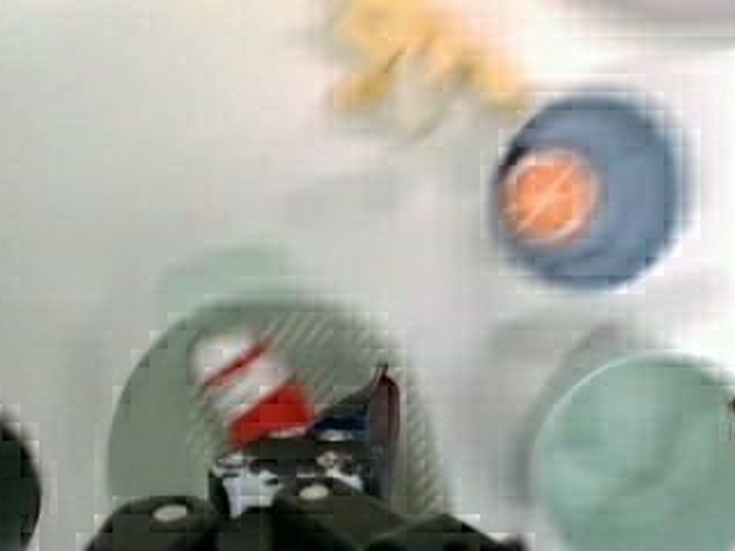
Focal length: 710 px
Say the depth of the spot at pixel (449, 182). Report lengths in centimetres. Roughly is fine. 41
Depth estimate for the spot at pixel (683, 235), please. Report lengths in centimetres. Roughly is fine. 40
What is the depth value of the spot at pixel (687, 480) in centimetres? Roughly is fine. 39
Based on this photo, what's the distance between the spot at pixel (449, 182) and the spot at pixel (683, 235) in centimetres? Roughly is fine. 14
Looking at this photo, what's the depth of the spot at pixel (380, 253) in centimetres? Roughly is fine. 42
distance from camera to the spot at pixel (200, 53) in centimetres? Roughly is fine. 42
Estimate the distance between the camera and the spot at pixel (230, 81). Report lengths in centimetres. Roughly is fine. 42
